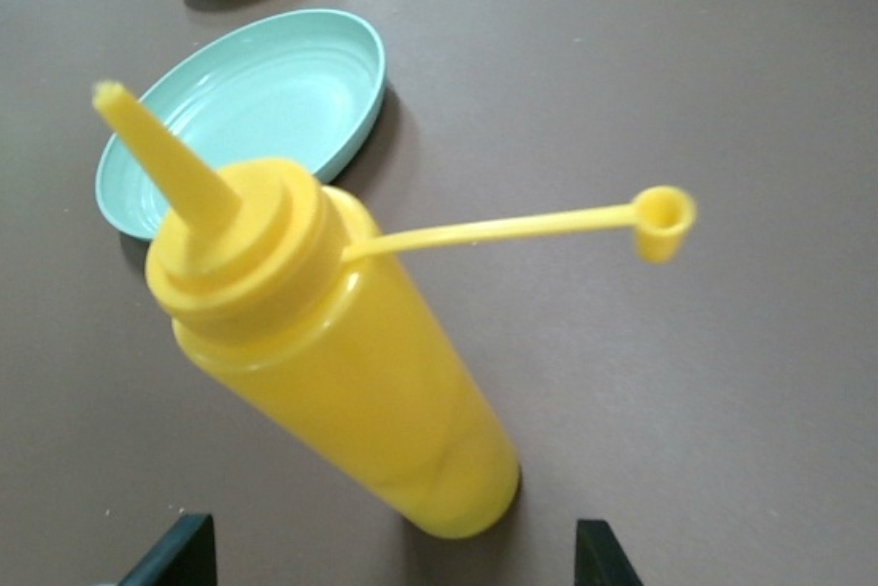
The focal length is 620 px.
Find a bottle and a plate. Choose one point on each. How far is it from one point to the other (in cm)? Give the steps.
Bottle: at (331, 342), depth ≈ 11.5 cm
Plate: at (291, 84), depth ≈ 41.0 cm
Gap across the image ≈ 17.6 cm
Depth gap = 41.0 - 11.5 = 29.5 cm
Total distance = √(gap across the image² + depth gap²) = √(17.6² + 29.5²) = 34.4 cm
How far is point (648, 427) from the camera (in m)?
0.220
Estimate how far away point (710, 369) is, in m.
0.224
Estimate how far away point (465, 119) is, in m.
0.343
